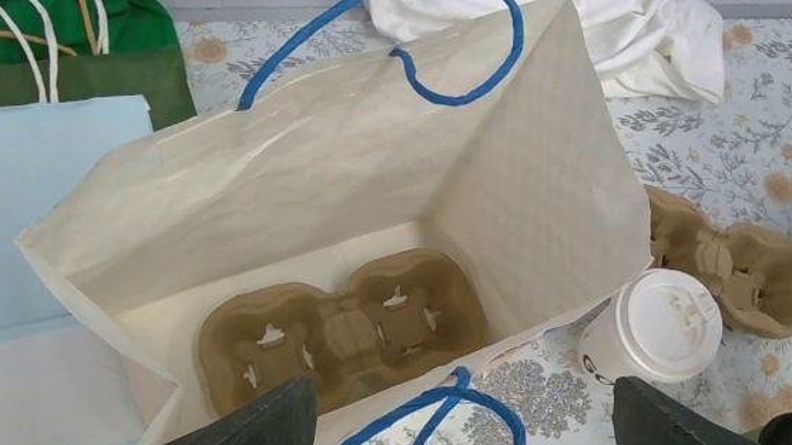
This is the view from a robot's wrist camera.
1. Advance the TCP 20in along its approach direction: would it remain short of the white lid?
no
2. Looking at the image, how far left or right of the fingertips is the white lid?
5.8in right
